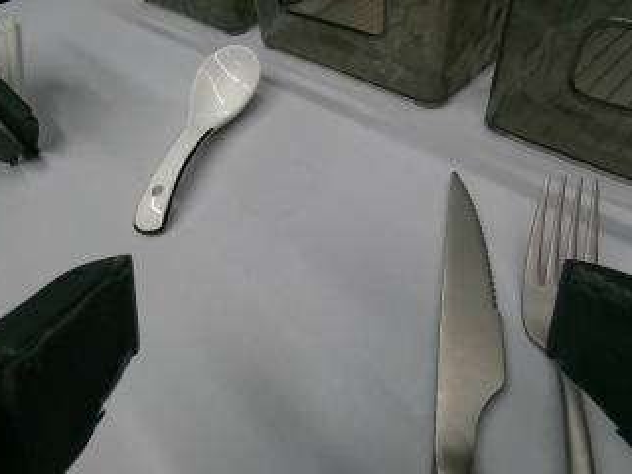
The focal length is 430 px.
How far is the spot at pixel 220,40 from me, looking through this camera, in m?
Close to 0.324 metres.
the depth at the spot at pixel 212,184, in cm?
About 21.7 centimetres from the camera.
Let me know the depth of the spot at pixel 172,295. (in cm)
Somewhere near 17.6 centimetres.
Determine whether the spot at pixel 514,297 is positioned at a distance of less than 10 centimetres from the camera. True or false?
false
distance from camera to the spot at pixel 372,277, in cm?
17.0 centimetres from the camera.
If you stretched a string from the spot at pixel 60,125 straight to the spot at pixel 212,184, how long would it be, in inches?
Straight line: 5.4 inches.
